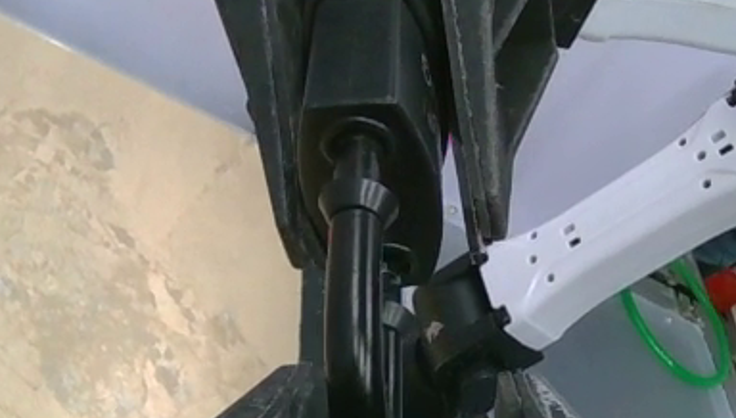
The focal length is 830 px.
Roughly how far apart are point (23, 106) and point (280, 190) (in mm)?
520

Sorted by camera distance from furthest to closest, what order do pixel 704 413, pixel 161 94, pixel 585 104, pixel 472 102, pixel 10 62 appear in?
pixel 704 413 → pixel 585 104 → pixel 161 94 → pixel 10 62 → pixel 472 102

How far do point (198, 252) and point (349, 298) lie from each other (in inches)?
20.70

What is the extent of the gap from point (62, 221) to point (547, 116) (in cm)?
45.9

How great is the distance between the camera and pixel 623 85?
78.7 cm

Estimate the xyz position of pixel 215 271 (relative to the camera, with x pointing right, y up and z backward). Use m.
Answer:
(-0.112, -0.047, -0.630)

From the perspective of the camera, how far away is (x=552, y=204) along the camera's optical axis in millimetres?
891

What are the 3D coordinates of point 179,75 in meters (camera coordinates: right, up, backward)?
(-0.167, 0.119, -0.770)

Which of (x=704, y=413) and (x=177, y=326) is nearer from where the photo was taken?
(x=177, y=326)

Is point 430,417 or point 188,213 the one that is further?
point 188,213

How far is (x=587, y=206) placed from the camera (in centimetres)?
52.3

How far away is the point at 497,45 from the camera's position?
0.584 feet

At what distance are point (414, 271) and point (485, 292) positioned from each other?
1.262ft

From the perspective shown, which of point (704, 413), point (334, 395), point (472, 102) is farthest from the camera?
point (704, 413)

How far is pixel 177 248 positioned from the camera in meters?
0.62

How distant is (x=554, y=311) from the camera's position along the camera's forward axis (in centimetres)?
51.7

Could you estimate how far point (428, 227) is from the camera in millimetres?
156

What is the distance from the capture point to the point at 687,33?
0.36 m

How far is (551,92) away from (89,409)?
1.664 feet

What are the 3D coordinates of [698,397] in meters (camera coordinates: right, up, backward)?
(0.384, -0.219, -0.916)

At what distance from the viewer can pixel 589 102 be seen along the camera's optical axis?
801 millimetres

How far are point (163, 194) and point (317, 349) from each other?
0.546 feet
